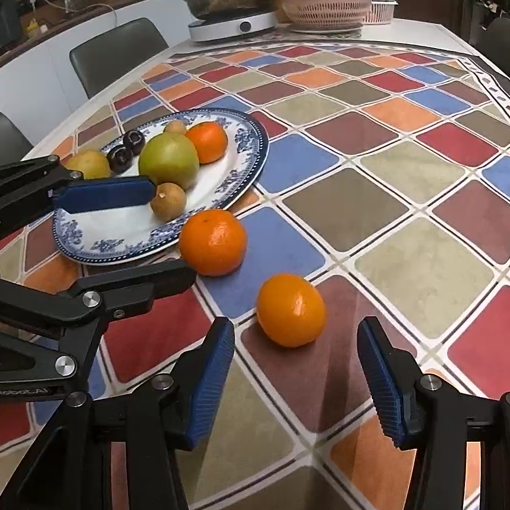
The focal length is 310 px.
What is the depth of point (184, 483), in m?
0.10
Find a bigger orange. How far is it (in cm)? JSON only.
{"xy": [213, 241], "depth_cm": 15.9}
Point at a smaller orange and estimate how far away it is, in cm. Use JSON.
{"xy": [291, 309], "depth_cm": 13.3}
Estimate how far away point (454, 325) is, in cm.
14.4
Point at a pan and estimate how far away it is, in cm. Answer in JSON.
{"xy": [231, 2], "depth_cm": 55.1}
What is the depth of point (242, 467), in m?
0.11
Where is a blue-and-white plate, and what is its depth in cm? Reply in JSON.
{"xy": [253, 159], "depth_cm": 23.3}
